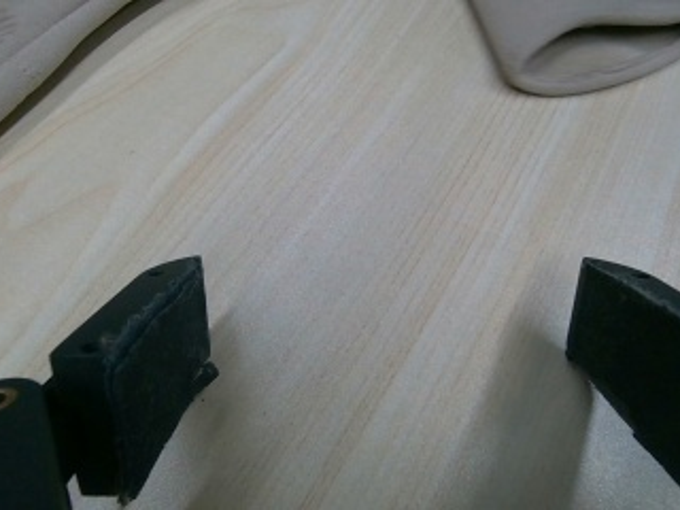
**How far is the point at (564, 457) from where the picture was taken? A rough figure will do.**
Approx. 4in.

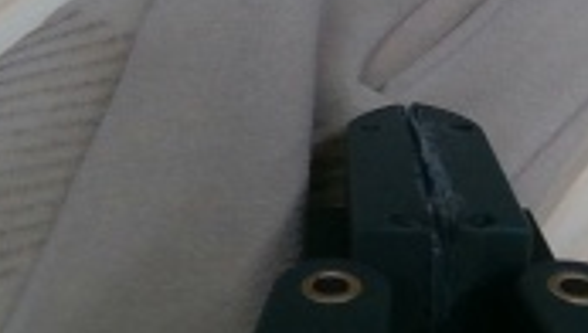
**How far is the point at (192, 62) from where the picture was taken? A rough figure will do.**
Approx. 4in.

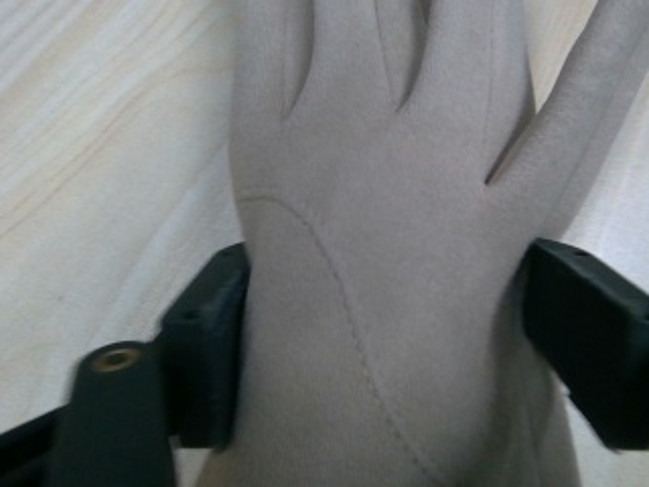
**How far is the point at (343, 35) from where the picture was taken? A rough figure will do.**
Approx. 5in.

